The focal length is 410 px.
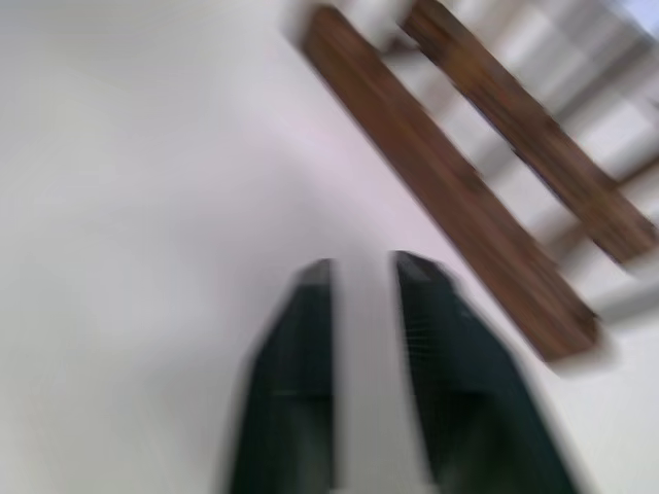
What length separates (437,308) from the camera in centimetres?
7.3

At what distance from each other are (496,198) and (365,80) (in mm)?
80

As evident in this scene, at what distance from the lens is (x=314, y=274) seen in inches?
3.44

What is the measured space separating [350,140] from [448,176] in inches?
1.93

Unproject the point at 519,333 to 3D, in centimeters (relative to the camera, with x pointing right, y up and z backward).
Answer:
(8.0, -3.6, -16.5)

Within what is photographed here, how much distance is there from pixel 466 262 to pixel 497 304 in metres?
0.021

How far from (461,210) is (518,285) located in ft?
0.121

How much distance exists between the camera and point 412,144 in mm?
176

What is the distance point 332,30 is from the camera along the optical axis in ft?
0.625

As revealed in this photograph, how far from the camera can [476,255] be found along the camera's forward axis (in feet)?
0.548

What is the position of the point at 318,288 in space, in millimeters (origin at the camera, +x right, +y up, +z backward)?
(-1, -8, -81)

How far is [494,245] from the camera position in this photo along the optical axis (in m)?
0.161

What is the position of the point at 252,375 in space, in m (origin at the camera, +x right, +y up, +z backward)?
(-0.012, -0.021, -0.066)

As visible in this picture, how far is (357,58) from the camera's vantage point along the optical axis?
0.187m

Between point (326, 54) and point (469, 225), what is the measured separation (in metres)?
0.106

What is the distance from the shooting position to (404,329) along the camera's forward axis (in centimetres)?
8.2

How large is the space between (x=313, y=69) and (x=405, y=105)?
5.6 cm

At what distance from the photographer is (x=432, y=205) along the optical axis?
0.176 m
